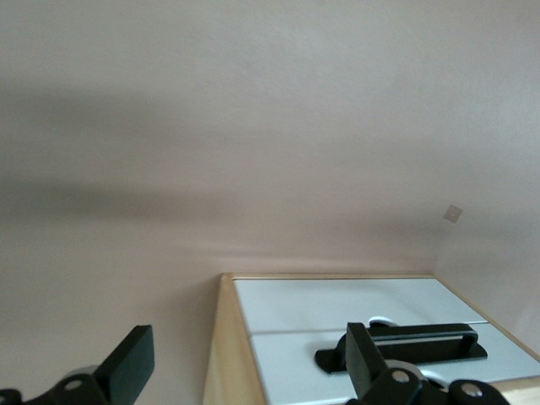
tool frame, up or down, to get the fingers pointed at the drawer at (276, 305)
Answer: Down
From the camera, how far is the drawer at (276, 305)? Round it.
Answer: Roughly 38 centimeters
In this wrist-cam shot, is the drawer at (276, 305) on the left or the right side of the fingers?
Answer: Right
